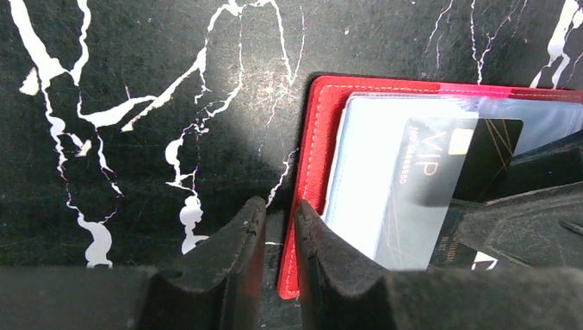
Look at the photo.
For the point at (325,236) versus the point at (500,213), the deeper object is the point at (500,213).
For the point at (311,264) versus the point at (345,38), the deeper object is the point at (345,38).
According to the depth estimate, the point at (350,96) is 14 cm from the camera.
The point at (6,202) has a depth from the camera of 11 cm.
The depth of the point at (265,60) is 12 cm.
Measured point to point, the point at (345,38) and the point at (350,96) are 2 cm apart.
